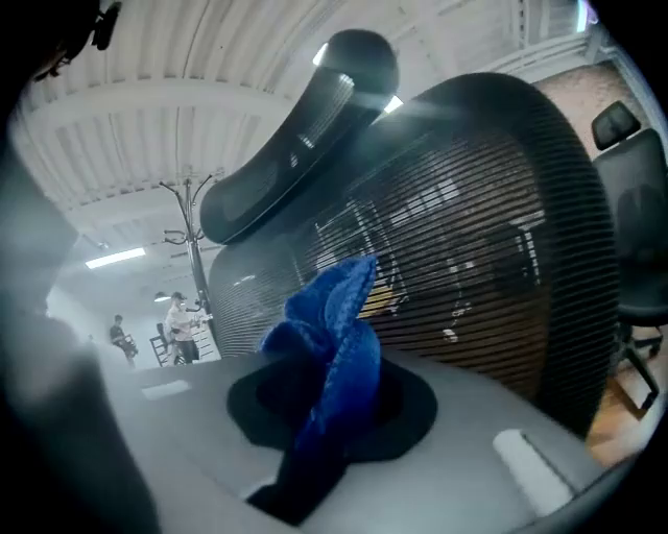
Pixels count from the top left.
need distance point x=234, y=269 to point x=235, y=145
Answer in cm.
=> 230.9 centimeters.
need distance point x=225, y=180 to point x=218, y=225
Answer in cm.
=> 8.6 centimeters.
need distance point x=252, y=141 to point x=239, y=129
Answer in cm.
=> 25.1 centimeters.
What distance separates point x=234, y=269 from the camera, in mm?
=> 258 millimeters.
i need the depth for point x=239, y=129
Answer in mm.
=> 1357 millimeters.
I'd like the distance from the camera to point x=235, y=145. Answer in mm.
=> 1542 millimeters.
